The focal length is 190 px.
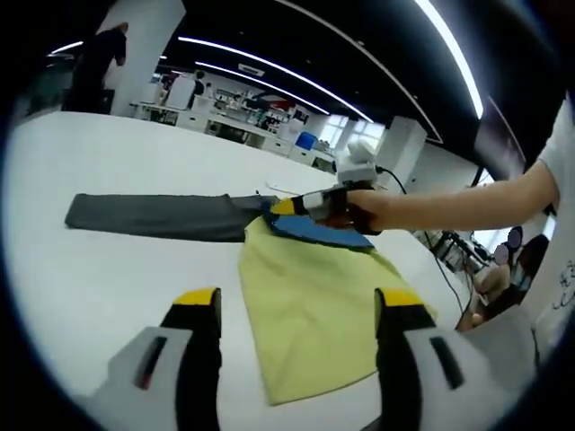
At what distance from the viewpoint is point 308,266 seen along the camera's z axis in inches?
11.81

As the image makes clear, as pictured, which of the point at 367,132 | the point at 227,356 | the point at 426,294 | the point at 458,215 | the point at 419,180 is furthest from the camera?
the point at 367,132

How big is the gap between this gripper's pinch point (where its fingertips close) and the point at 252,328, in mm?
92

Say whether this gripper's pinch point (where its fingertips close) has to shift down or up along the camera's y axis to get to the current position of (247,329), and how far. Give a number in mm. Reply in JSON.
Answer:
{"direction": "down", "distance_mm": 70}

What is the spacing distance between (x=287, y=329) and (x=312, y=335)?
0.030 meters

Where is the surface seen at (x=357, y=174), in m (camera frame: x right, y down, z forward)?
(0.096, -0.058, 0.282)

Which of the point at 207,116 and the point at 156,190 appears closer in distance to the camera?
the point at 156,190

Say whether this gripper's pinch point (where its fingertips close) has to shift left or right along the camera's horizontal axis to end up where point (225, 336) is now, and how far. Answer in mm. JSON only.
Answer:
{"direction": "left", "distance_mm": 65}

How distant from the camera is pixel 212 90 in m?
4.760

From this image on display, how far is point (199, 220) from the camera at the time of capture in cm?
28.2

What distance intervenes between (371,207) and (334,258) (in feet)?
0.432

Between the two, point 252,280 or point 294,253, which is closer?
point 252,280

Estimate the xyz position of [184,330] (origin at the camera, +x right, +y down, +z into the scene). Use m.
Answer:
(-0.049, 0.052, 0.060)

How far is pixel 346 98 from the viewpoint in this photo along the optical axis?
4715 millimetres

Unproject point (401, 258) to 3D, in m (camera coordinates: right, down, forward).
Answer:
(0.324, 0.144, 0.507)

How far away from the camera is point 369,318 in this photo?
0.237 meters

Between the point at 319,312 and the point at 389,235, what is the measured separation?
0.541m

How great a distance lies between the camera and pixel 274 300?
0.692 feet

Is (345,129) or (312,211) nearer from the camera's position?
(312,211)

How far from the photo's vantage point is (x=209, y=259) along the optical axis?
0.735 feet

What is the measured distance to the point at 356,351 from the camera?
0.175 meters

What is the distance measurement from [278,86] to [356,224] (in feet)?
21.325

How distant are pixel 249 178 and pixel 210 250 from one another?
36.6cm

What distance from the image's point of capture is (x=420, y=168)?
4.403 m

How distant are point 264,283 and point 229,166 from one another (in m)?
0.474

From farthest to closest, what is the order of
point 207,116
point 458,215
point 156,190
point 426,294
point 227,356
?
point 207,116 → point 426,294 → point 156,190 → point 458,215 → point 227,356

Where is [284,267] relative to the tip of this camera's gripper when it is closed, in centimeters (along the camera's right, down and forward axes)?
(-1.5, 3.2, 14.9)
